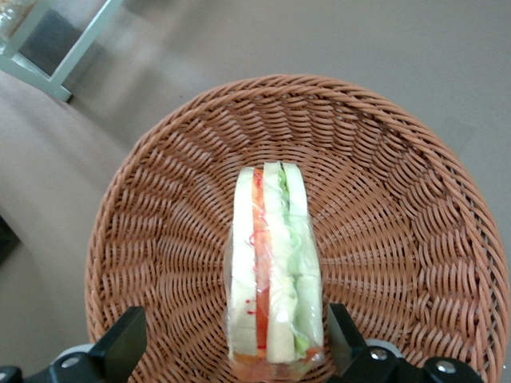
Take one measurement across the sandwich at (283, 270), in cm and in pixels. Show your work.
Physical size ≈ 5.1 cm
Endpoints: (230, 272), (320, 269)
Size in pixels = √((320 - 230)² + (272 - 269)²) = 90 px
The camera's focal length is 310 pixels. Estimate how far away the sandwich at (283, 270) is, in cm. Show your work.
Distance from the camera = focal length · physical size / size in pixels = 310 · 5.1 / 90 = 17.6 cm
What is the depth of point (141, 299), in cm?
26.5
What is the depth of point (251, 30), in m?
0.311
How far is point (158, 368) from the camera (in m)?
0.246
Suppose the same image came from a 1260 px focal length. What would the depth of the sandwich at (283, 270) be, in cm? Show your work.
Distance from the camera = focal length · physical size / size in pixels = 1260 · 5.1 / 90 = 71.4 cm
